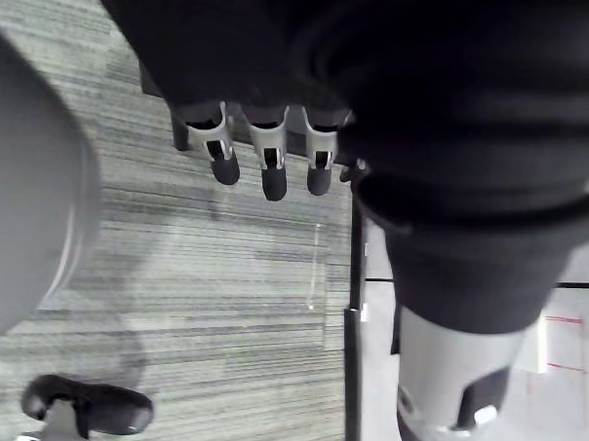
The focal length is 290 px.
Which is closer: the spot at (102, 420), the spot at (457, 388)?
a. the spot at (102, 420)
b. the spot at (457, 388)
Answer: b
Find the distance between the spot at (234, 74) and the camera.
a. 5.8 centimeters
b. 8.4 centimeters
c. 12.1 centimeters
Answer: b
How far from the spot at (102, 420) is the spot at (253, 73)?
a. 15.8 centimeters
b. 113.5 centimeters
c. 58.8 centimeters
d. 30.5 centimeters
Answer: c
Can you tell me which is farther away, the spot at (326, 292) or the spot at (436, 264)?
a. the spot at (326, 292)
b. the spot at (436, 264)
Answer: a
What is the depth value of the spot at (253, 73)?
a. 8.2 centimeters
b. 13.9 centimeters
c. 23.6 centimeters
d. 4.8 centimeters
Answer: a
